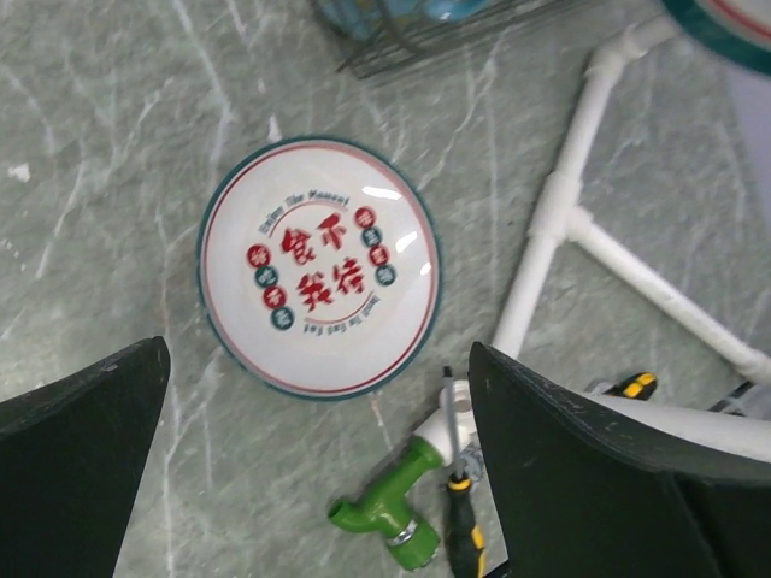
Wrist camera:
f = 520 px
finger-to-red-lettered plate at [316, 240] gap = 266 mm
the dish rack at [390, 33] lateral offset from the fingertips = 44 mm to the right
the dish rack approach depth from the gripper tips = 336 mm
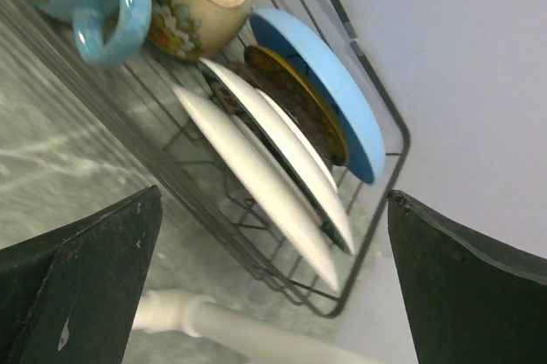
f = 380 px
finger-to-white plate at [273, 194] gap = 87 mm
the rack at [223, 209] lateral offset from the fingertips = 60 mm to the left
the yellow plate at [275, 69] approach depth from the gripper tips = 187 mm
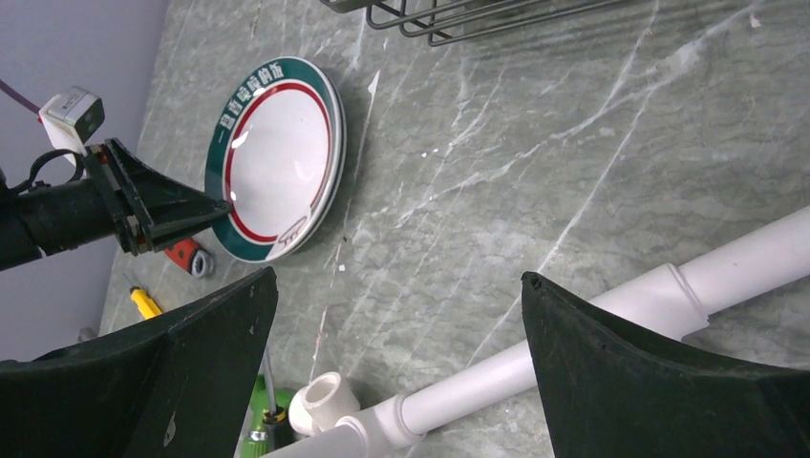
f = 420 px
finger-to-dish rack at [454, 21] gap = 245 mm
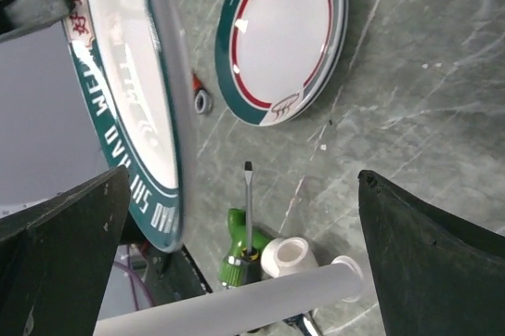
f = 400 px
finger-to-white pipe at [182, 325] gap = 106 mm
